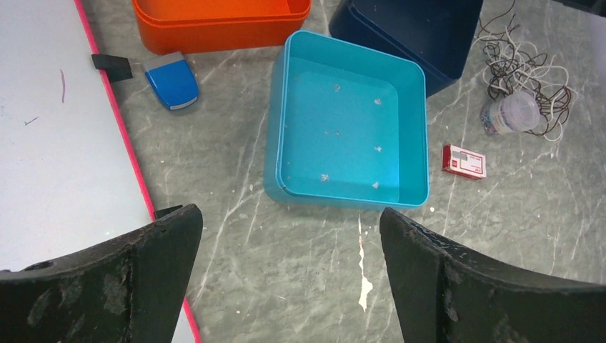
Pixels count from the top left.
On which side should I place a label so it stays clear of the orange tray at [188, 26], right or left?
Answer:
Right
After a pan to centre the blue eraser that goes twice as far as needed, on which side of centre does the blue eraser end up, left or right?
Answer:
Right
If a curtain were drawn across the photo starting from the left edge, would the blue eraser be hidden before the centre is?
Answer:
Yes
